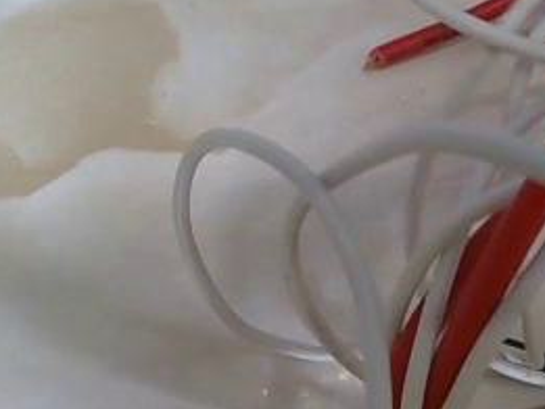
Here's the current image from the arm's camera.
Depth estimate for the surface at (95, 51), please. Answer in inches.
4.7 inches
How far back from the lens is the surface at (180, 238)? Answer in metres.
0.114 metres
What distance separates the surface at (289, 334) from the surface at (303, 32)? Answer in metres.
0.045 metres
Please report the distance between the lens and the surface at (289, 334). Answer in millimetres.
113 millimetres
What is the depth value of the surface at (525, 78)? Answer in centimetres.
12.1 centimetres
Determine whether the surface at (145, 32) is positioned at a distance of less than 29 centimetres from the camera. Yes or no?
yes
